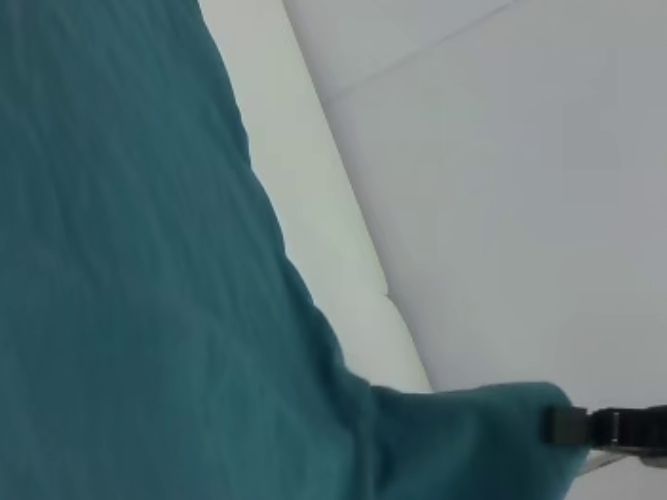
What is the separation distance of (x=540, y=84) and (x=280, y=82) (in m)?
0.212

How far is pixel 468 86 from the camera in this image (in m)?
0.975

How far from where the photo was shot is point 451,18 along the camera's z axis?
0.997 m

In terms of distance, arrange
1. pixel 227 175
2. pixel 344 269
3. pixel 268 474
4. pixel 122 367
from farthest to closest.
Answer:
pixel 344 269 > pixel 227 175 > pixel 268 474 > pixel 122 367

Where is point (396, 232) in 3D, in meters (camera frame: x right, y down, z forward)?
(0.052, -0.014, 0.972)

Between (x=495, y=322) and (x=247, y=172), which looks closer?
(x=247, y=172)

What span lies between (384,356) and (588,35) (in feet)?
1.045

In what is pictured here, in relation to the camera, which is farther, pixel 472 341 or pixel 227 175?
pixel 472 341

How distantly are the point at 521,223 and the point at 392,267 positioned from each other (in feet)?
0.370

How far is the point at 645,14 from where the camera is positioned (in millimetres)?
920

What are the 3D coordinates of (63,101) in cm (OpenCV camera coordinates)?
(-11.0, -6.0, 46.8)

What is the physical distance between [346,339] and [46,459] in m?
0.415

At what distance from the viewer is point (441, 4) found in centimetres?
100.5

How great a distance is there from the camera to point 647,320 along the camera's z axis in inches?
34.10

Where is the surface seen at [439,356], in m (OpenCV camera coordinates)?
(0.085, 0.085, 0.928)

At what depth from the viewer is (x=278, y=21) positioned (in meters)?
1.011

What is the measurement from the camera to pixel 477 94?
3.182 feet

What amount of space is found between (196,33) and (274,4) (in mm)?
342

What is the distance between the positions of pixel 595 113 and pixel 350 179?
0.693 feet

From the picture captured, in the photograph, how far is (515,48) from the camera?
96.4cm

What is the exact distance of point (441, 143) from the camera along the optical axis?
0.974m

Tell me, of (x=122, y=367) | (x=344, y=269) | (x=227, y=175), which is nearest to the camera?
(x=122, y=367)
